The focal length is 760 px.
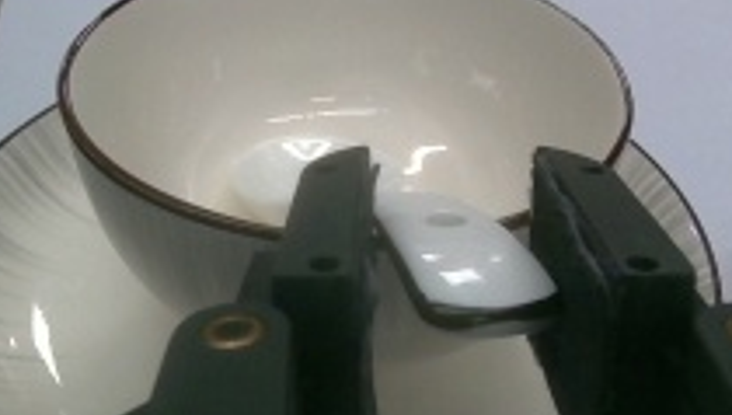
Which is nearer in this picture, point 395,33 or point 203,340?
point 203,340

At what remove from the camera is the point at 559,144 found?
0.167 meters

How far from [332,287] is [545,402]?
0.363ft

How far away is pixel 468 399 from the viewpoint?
0.569 ft

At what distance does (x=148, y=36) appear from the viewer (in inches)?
6.95

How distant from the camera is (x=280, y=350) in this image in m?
0.066

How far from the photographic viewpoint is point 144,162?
17.1cm

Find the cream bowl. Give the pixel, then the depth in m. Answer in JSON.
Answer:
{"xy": [339, 95], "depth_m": 0.203}

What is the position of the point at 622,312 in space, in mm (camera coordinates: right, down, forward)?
(25, 10, 74)

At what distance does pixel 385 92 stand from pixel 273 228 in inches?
4.11

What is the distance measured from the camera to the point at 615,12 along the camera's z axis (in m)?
0.347

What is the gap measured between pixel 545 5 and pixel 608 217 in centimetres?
10.8

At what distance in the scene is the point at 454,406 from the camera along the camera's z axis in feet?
0.564

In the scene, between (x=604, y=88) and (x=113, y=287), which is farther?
(x=113, y=287)

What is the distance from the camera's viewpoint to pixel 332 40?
20.0cm

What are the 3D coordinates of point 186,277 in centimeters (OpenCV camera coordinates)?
(-3.1, 1.2, 13.1)

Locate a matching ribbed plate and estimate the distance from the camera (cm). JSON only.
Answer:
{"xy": [15, 322], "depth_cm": 17.6}

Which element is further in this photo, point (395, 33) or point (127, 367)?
point (395, 33)

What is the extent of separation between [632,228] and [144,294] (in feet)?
0.462
